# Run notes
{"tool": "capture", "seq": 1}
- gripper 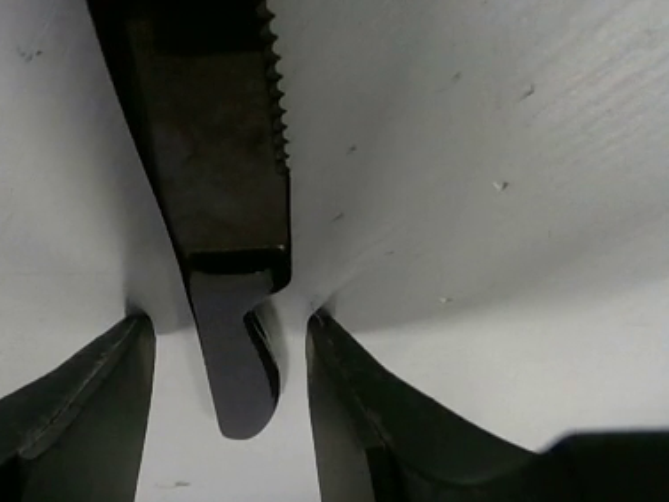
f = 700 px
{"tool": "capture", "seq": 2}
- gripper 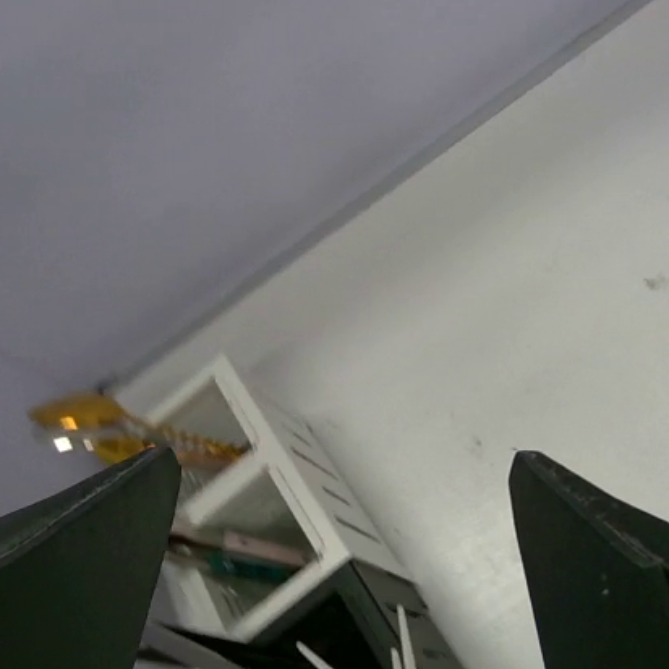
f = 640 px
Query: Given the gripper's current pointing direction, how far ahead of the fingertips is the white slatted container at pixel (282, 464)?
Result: About 5.7 in along the axis.
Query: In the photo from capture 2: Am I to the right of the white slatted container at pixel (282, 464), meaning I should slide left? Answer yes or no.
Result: yes
